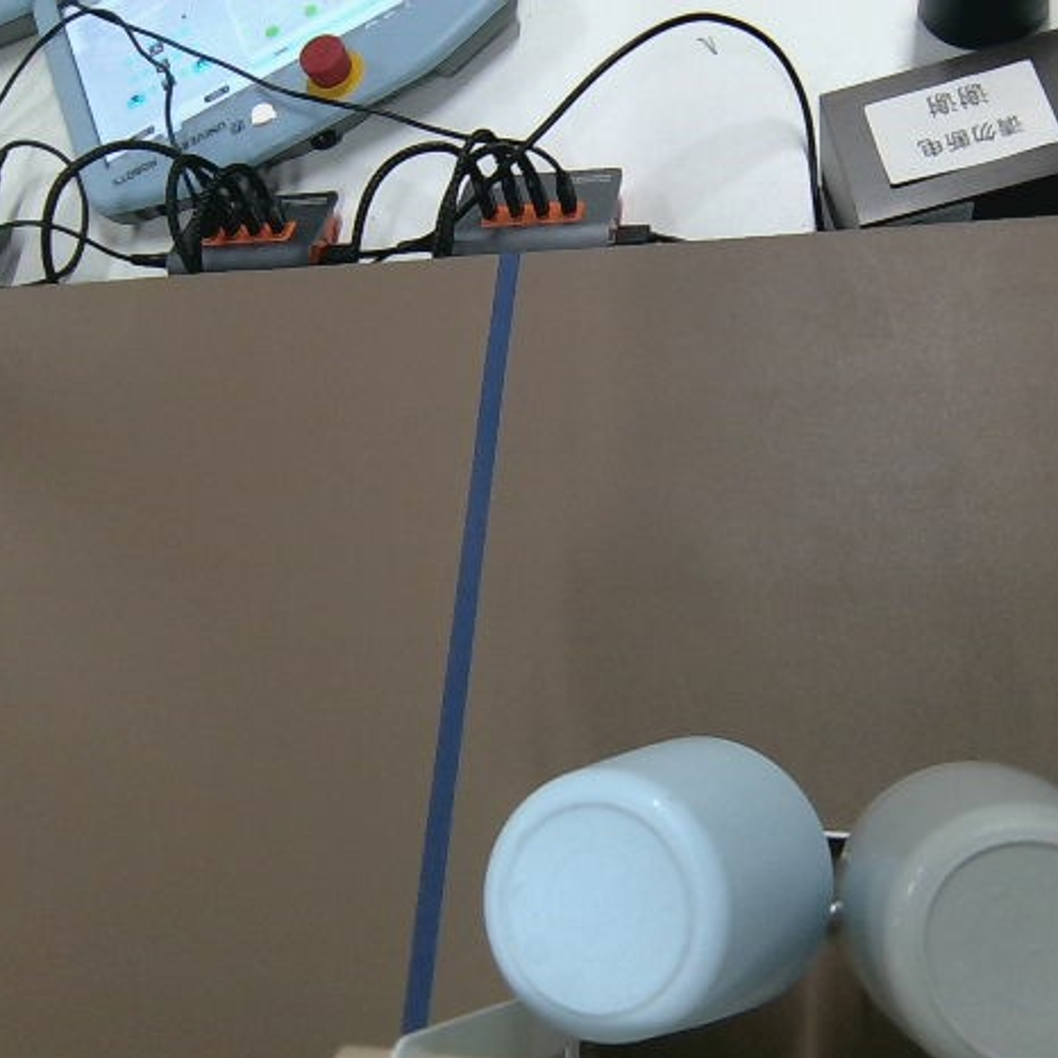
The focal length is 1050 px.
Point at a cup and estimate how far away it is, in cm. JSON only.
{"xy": [657, 886], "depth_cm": 22.2}
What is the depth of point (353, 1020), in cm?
38.5
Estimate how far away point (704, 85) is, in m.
0.617
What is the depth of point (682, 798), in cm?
22.8
